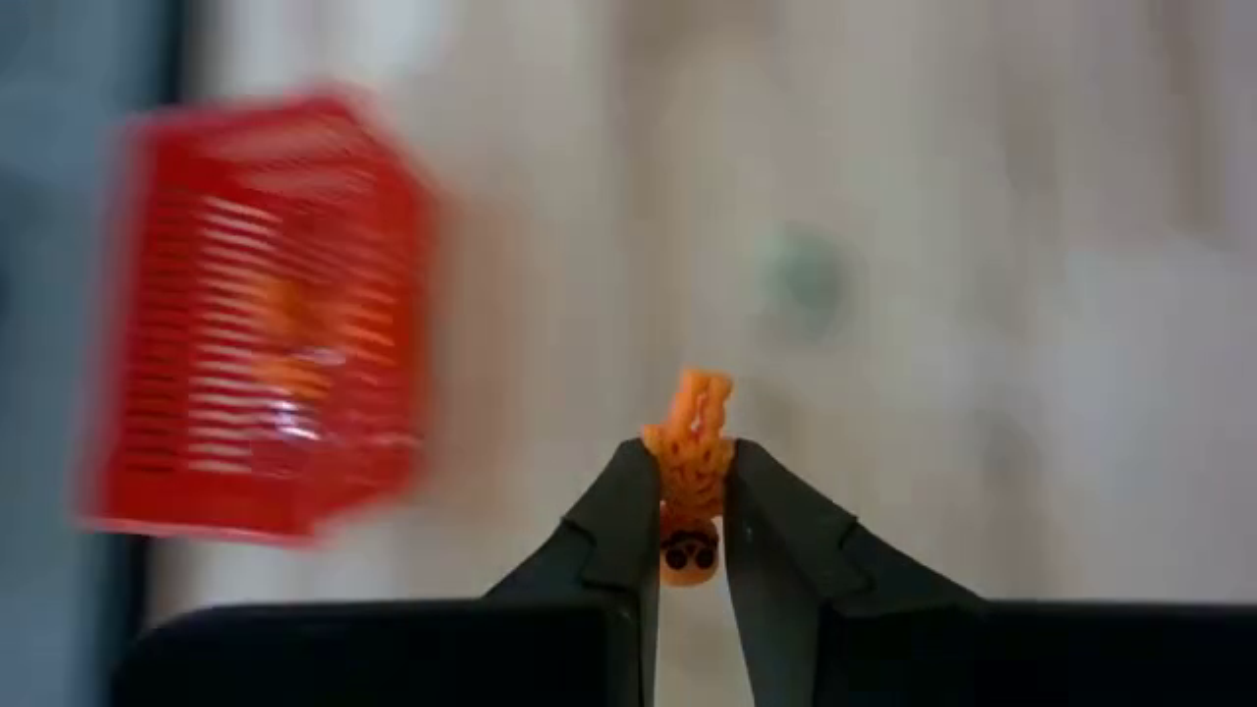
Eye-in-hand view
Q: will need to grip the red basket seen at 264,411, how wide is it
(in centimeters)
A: ~11.1 centimeters
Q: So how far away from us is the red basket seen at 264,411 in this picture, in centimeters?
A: ~26.9 centimeters
